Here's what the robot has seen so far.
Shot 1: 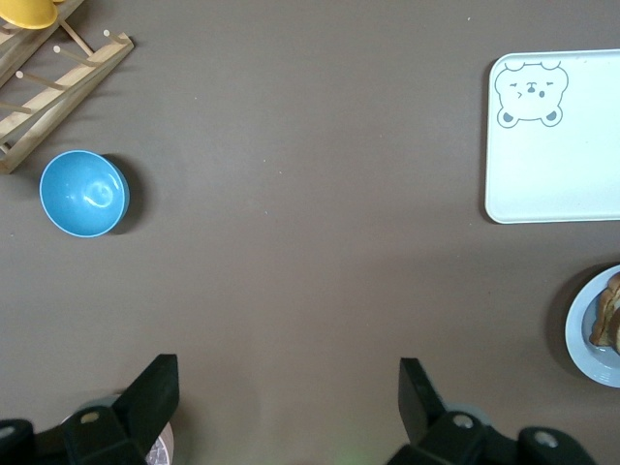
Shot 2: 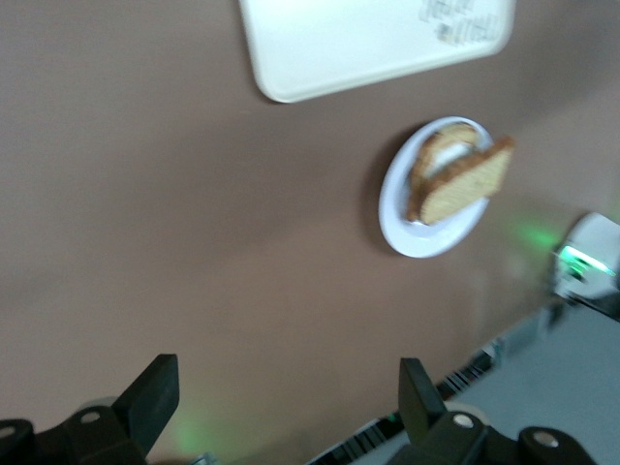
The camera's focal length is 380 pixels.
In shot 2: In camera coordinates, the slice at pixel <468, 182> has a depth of 520 millimetres.
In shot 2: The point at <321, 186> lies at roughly 509 millimetres from the camera.
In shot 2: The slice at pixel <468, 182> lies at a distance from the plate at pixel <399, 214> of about 107 millimetres.
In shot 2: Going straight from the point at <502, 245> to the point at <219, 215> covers 592 millimetres.
